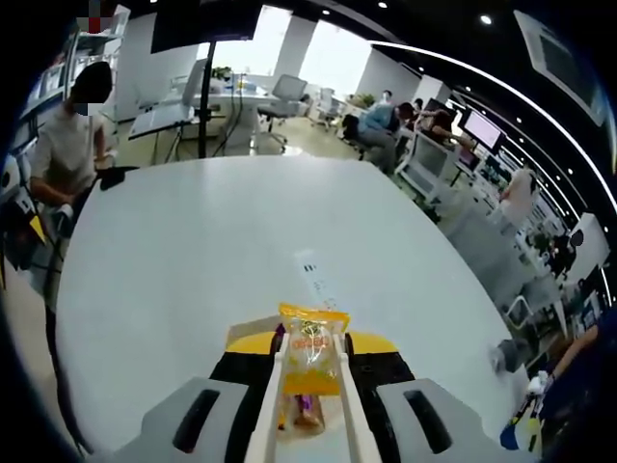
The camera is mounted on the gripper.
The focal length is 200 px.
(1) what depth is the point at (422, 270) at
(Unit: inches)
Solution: 19.8 inches
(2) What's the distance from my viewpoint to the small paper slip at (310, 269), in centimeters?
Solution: 40.7 centimeters
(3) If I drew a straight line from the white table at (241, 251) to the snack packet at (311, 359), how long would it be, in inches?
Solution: 12.4 inches
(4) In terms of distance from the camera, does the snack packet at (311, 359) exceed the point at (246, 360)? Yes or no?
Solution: yes
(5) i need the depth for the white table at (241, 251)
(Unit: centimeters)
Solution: 38.7 centimeters
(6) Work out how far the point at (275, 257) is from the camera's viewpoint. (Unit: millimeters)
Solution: 402 millimeters
